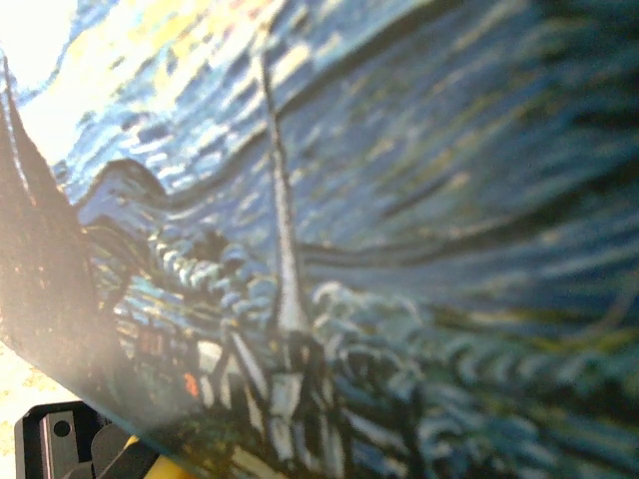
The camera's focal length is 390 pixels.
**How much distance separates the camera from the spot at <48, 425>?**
Around 14 cm

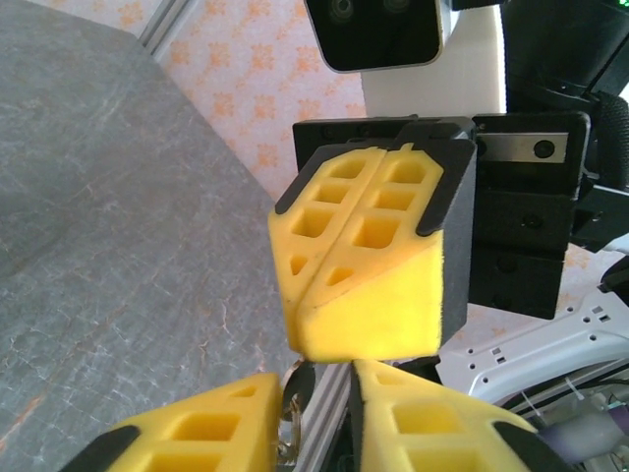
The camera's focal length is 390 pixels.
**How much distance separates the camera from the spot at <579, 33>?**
Around 16 cm

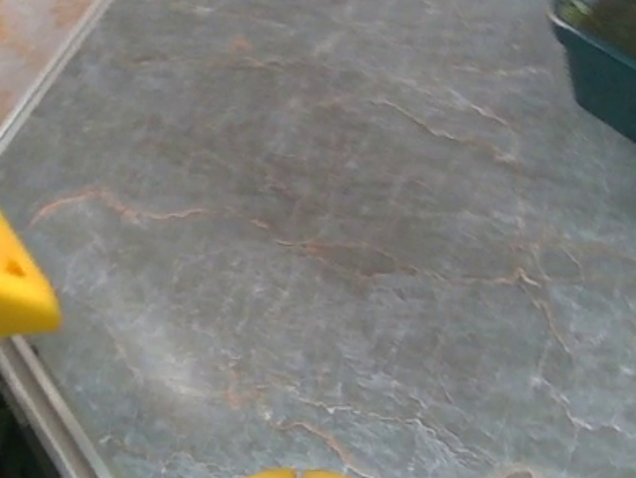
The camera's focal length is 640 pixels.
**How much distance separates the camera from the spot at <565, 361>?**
Around 30 cm

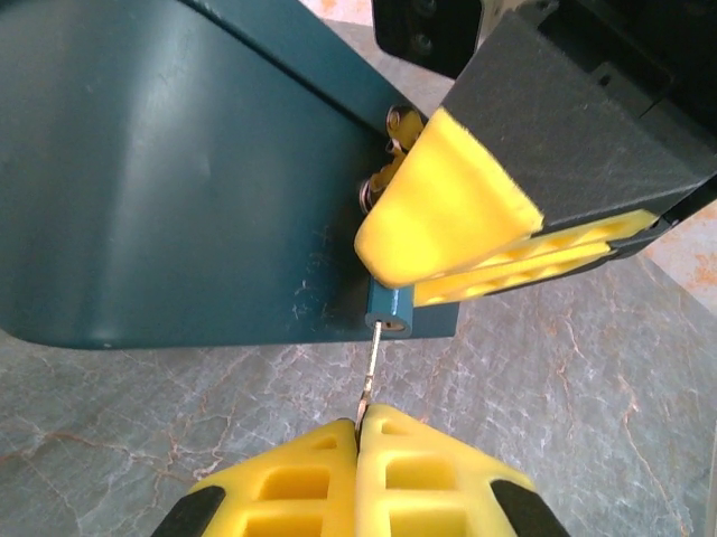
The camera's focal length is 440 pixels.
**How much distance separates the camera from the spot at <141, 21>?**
Around 6 cm

